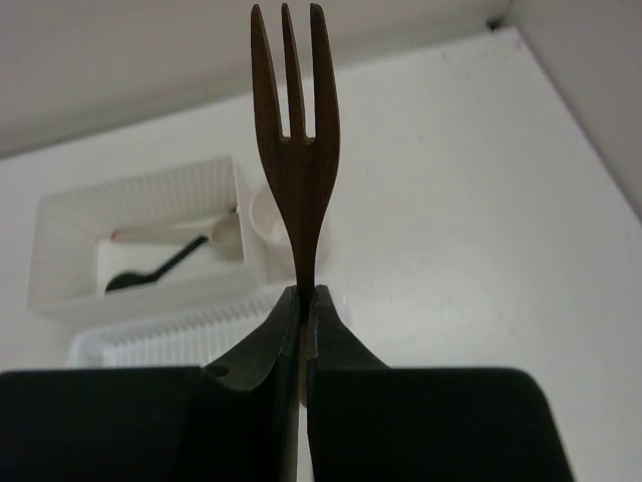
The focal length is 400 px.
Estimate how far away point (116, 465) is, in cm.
2.9
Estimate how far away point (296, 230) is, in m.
0.118
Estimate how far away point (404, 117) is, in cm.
50.2
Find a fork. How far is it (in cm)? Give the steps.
Pixel: (299, 163)
Edge pixels: (263, 165), (338, 159)
Size in the image = sqrt((338 - 263)^2 + (165 - 159)^2) = 75 px
Actual size: about 2.2 cm
Depth = focal length * actual size / size in the image = 400 * 2.2 / 75 = 11.7 cm
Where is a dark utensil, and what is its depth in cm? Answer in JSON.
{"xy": [130, 278], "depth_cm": 42.5}
